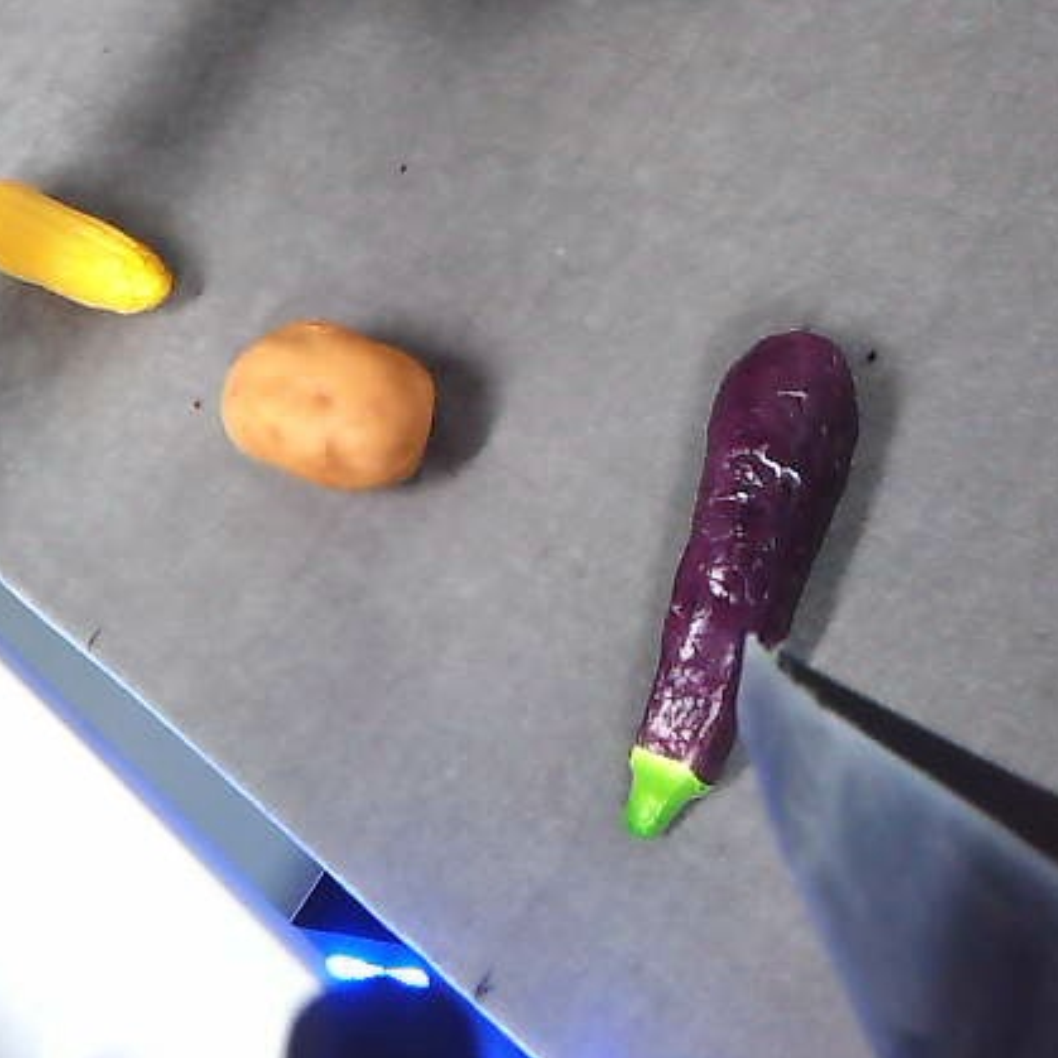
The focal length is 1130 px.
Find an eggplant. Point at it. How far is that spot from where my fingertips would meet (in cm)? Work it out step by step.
Where the fingertips would meet: at (365, 672), depth ≈ 13.4 cm
Eggplant: at (748, 546), depth ≈ 35.1 cm
Ahead = object depth - fingertip depth = 35.1 - 13.4 = 21.7 cm
Right of the fingertips ≈ 11.8 cm
Down from the fingertips ≈ 0.3 cm
Straight-line distance = √(ahead² + right² + down²) = √(21.7² + 11.8² + 0.3²) = 24.7 cm
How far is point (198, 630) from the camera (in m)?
0.476
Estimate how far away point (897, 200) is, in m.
0.401
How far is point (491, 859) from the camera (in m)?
0.393
